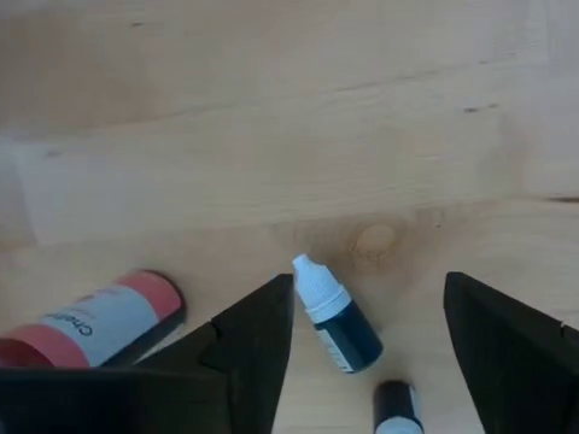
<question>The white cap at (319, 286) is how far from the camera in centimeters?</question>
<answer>14.5 cm</answer>
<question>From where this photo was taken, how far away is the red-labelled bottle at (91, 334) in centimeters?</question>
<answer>12.8 cm</answer>
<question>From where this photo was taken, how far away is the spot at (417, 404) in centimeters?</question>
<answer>15.7 cm</answer>
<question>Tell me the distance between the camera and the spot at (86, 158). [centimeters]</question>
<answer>17.0 cm</answer>
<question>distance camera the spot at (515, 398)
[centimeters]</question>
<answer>6.7 cm</answer>
